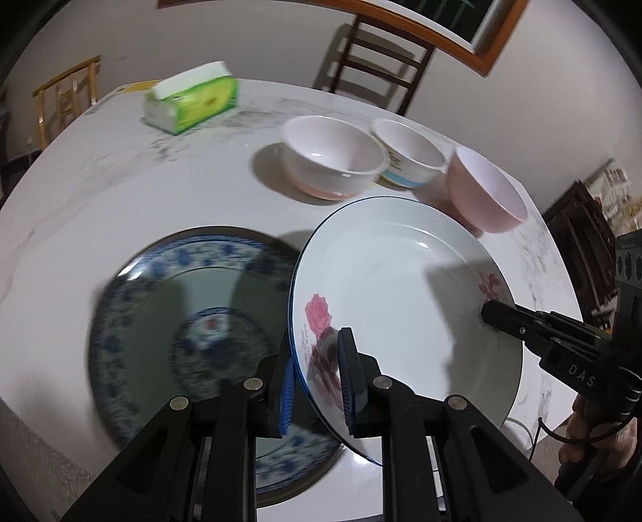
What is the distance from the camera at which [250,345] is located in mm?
163

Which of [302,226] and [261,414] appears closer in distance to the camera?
[261,414]

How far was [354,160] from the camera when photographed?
279mm

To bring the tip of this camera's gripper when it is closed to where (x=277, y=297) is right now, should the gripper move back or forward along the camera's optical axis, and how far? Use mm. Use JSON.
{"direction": "forward", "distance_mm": 49}

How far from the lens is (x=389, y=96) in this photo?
90.5cm

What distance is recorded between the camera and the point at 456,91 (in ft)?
2.681

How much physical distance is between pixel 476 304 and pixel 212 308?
20.1 centimetres

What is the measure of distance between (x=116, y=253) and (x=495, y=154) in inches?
68.20

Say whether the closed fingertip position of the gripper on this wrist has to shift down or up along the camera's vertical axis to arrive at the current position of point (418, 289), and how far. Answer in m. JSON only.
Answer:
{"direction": "up", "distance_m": 0.023}

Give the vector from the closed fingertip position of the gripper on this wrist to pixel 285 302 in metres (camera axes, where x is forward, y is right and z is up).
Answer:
(0.049, -0.025, 0.013)

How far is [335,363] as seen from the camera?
12.0 cm

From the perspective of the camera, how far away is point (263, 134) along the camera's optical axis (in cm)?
30.7

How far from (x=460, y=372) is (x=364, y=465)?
3.94 inches

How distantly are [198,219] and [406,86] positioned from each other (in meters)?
1.016

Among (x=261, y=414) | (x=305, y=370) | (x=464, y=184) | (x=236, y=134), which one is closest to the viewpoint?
(x=261, y=414)

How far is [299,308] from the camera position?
11.4 cm

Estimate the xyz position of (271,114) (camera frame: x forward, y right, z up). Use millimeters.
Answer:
(344, -81, 263)

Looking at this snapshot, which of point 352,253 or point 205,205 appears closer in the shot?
point 352,253

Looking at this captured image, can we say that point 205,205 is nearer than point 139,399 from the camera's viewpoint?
No

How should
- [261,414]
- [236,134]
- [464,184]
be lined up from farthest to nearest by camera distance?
[236,134] > [464,184] > [261,414]

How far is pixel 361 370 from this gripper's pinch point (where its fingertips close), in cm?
4.7

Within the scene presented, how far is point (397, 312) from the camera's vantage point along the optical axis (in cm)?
15.2

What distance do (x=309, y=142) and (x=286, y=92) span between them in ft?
0.902

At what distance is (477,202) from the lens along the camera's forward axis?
0.256m

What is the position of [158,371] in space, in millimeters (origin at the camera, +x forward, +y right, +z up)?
(131, -109, -67)

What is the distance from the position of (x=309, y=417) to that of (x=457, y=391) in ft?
0.334

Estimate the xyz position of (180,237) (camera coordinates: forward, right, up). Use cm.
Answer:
(16.5, -10.6, 2.7)
